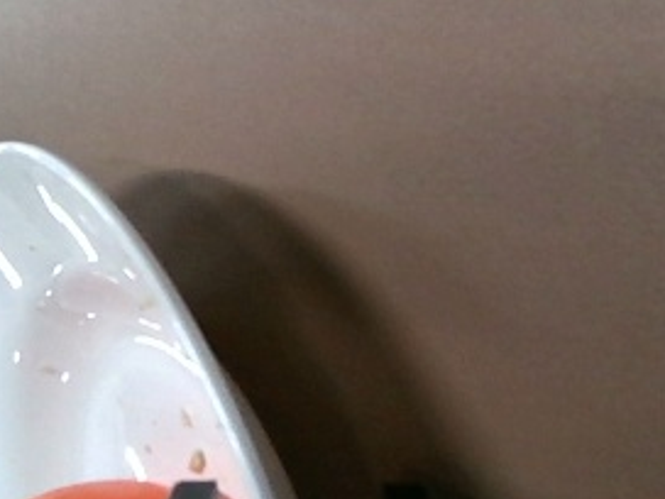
Distance of the point at (468, 343) from the lens?
Answer: Somewhere near 149mm.
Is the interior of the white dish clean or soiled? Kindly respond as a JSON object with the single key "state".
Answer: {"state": "soiled"}
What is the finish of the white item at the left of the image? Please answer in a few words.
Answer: Smooth and glossy
The point at (517, 79) closer than 200mm to the lens? Return a boolean.
Answer: true
What's the distance from my viewpoint to the point at (8, 84)?
Answer: Somewhere near 305mm.
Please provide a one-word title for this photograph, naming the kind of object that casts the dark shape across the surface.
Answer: Dish
